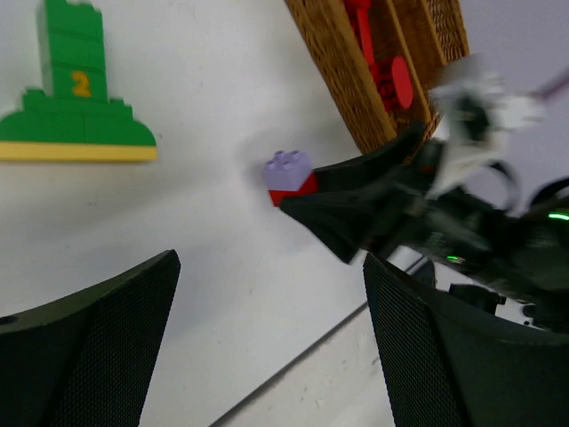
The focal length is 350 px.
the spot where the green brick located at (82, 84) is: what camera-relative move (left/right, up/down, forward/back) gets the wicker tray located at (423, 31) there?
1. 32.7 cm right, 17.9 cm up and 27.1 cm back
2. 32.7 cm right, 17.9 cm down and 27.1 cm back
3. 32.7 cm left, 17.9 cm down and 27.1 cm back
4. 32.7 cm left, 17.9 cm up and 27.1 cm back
3
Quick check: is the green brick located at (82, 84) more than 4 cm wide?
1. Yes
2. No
2
